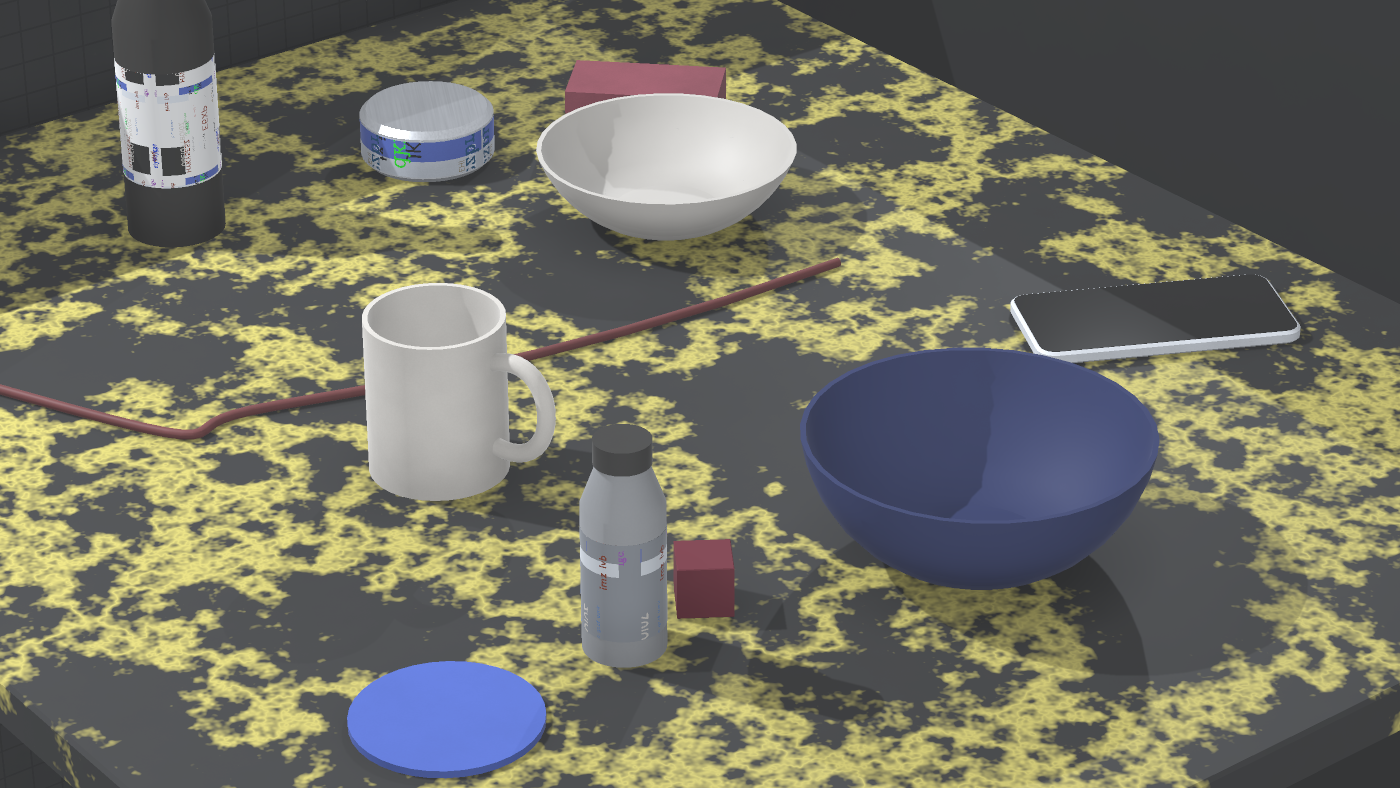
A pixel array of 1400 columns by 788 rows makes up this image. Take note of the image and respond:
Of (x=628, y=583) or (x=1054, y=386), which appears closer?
(x=628, y=583)

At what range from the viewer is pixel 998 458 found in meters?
2.088

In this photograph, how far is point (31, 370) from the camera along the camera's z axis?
2.216m

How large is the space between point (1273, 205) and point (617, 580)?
2.331 ft

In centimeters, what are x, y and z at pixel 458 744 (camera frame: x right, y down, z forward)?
(-11.7, 17.0, 187.4)

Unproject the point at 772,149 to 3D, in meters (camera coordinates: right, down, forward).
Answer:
(0.045, -0.152, 2.400)

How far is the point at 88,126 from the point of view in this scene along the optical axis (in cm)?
250.7

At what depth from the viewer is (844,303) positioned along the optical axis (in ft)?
7.507

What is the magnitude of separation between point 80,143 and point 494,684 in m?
0.706

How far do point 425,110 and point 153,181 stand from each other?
199mm

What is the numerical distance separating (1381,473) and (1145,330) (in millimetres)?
190

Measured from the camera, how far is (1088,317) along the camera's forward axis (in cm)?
225.5

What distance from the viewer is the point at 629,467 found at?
189.3 centimetres

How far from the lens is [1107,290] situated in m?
2.285

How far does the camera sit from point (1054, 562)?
196.2cm

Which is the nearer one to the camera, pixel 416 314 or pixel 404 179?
pixel 416 314

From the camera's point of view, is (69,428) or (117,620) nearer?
(117,620)
